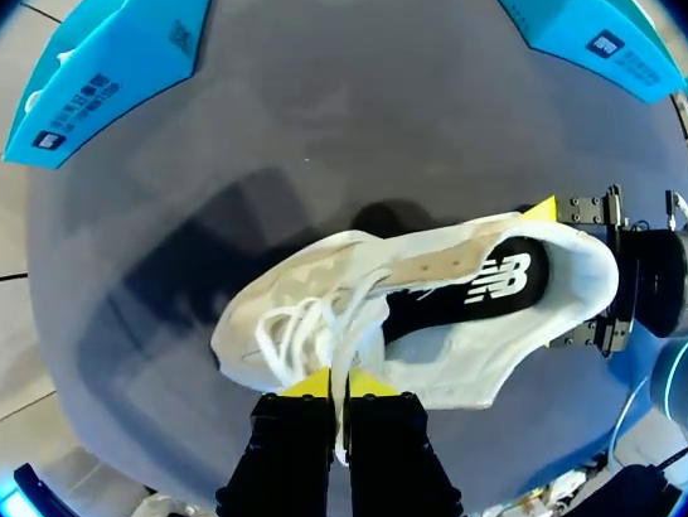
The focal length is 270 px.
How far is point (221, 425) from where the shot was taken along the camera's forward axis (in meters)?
0.24

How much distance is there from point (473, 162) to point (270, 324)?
20.9 centimetres

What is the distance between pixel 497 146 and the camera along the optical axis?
0.20 metres

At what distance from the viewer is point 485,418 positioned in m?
0.22

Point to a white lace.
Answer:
(339, 353)

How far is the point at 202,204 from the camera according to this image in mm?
225

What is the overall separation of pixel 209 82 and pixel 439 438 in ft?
1.50

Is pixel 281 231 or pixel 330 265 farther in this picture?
pixel 281 231

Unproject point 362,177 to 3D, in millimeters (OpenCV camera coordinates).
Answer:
(15, -68, 215)

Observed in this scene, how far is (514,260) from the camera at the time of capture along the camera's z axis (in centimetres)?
17.0

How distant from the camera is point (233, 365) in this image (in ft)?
0.53

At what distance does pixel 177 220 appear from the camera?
0.747 feet

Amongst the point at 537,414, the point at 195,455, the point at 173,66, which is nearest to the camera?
the point at 173,66

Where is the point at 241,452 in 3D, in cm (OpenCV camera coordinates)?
(-12.3, 23.1, 24.0)

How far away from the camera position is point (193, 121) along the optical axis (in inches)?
8.70

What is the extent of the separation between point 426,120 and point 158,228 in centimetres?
28.4

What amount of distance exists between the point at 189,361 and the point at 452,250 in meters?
0.27

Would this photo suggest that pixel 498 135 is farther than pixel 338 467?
No
